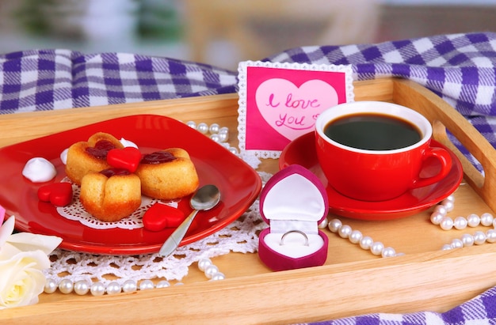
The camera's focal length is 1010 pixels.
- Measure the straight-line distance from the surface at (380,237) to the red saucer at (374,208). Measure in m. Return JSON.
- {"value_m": 0.027}
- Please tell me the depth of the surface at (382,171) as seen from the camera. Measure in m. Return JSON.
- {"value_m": 0.823}
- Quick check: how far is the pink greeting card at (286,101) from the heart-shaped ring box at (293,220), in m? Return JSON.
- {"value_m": 0.196}
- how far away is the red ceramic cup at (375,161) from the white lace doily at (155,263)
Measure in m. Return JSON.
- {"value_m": 0.196}
